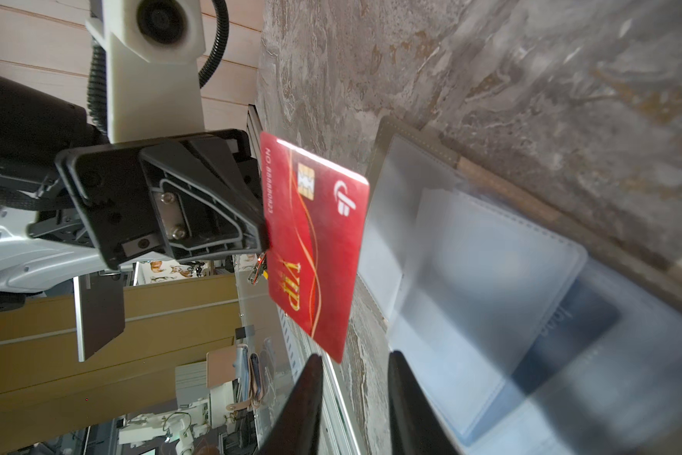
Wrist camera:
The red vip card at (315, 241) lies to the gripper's left.
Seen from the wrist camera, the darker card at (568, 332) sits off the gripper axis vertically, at 1 inch up.
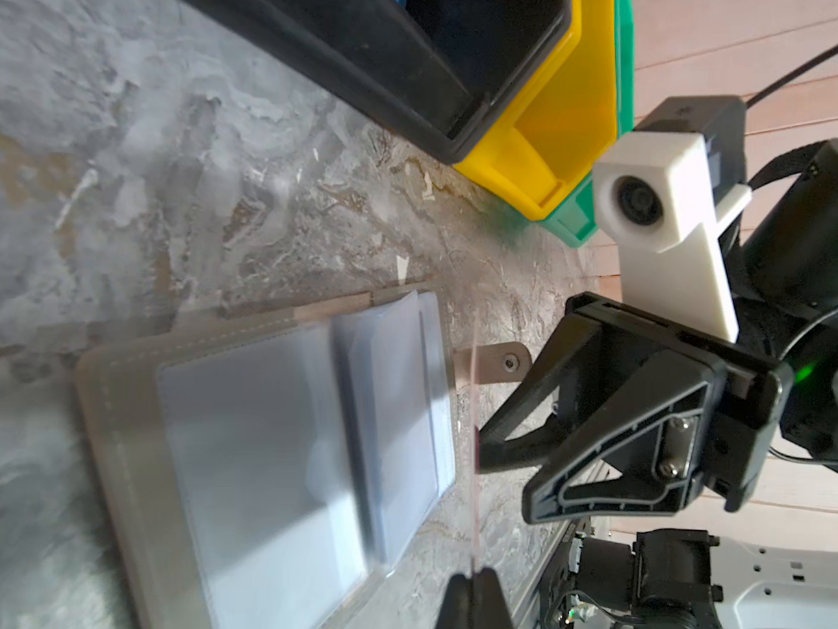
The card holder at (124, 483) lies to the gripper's left.
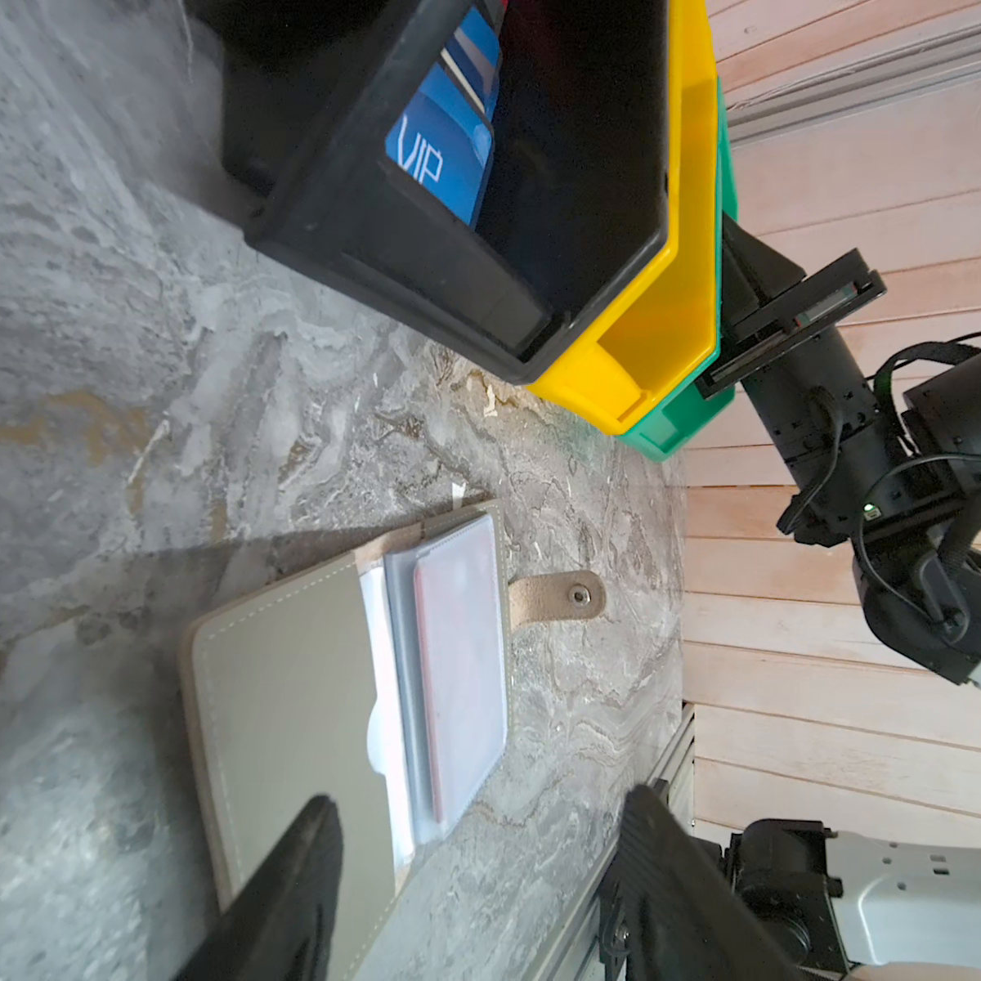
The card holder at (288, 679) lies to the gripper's left.
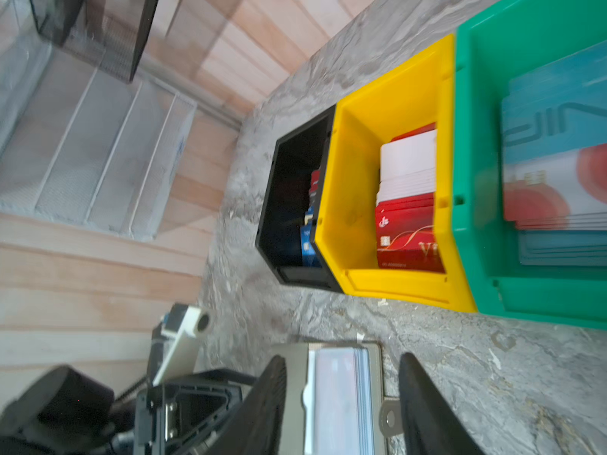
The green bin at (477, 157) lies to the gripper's right.
